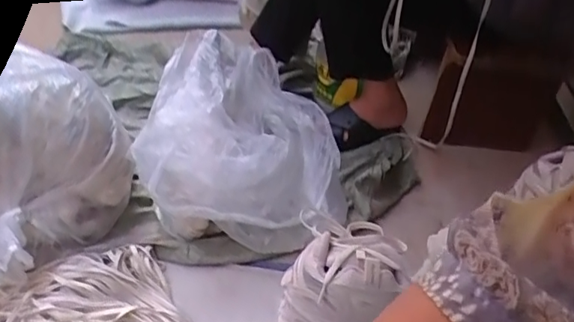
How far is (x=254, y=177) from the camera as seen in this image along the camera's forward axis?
0.961 m

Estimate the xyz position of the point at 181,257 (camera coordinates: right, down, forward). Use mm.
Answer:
(-191, 175, 1006)

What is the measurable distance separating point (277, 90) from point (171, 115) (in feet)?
0.892

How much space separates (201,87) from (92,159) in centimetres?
26.3

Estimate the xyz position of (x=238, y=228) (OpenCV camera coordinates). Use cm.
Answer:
(-8.6, 12.0, 98.3)

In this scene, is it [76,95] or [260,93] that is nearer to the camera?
[76,95]

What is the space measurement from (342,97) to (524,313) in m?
1.211

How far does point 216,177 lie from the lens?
0.947 metres

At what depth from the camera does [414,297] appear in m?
0.302

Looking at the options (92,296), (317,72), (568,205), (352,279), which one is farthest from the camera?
(317,72)

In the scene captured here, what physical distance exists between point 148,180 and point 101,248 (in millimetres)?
167

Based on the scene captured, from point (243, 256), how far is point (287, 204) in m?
0.125

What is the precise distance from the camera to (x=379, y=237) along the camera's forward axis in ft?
2.245

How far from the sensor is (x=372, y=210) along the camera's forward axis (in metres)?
1.148

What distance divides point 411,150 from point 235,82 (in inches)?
18.54

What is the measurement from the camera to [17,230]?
90.1cm

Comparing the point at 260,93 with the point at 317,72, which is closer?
the point at 260,93

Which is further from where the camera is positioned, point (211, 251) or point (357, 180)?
point (357, 180)

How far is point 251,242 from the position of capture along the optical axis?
3.314ft

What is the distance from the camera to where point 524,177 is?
1018 mm

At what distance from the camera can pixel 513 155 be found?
1395 millimetres

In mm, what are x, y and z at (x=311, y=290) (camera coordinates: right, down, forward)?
(27, 144, 619)

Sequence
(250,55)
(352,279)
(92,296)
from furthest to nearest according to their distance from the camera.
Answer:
(250,55) → (92,296) → (352,279)
